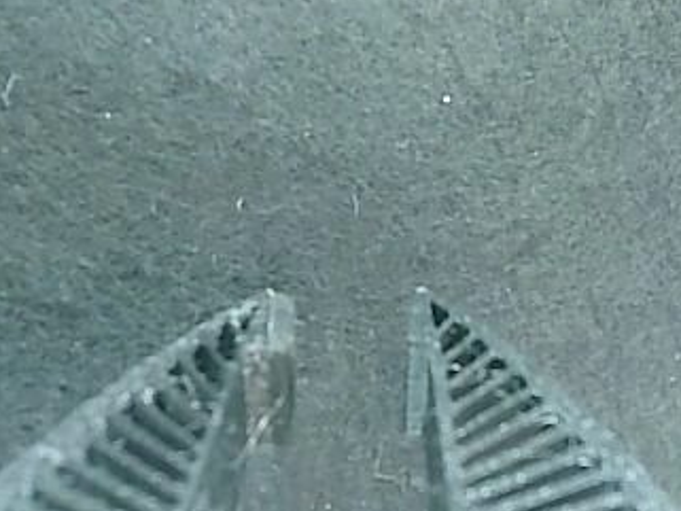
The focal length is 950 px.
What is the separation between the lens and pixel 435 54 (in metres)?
0.147

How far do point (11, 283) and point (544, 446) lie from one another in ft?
0.240

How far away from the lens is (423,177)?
145 millimetres

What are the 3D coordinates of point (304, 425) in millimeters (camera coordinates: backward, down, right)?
(-140, 24, -5)

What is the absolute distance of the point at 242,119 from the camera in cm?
13.9

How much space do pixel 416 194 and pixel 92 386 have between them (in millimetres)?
54

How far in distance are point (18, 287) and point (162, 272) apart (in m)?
0.019

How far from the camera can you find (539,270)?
149mm

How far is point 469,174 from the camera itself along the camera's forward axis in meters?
0.147

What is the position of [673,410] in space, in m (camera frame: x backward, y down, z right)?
(-0.154, 0.024, 0.053)

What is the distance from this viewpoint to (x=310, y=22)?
142 millimetres

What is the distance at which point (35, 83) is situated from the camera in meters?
0.133

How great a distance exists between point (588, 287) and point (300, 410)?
0.049 meters

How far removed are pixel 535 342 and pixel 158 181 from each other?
62 mm

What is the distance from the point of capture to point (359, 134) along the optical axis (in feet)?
0.470

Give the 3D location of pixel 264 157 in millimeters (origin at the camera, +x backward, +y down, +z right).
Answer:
(-140, -14, -11)

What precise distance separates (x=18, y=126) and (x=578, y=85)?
0.281ft

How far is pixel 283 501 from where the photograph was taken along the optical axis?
5.47 inches
